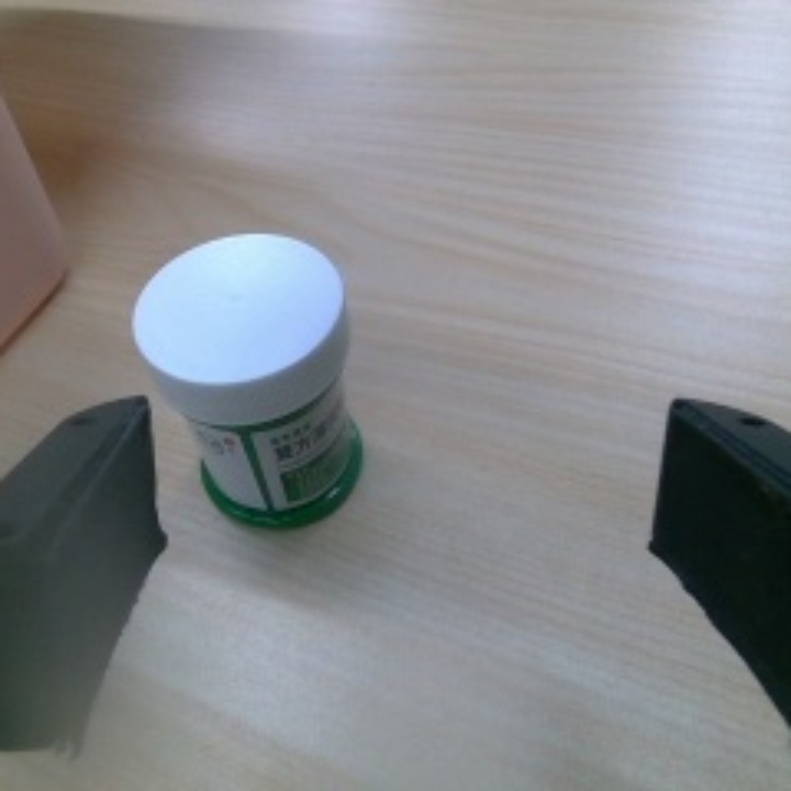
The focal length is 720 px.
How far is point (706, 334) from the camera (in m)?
0.190
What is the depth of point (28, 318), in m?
0.216
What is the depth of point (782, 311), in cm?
19.3
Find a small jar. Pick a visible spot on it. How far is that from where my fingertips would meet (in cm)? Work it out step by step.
Where the fingertips would meet: at (398, 436), depth ≈ 11.2 cm
Small jar: at (242, 304), depth ≈ 13.4 cm
Ahead = object depth - fingertip depth = 13.4 - 11.2 = 2.2 cm
Right of the fingertips ≈ -2.7 cm
Down from the fingertips ≈ -2.3 cm
Straight-line distance = sqrt(ahead^2 + right^2 + down^2) = sqrt(2.2^2 + (-2.7)^2 + (-2.3)^2) = 4.2 cm
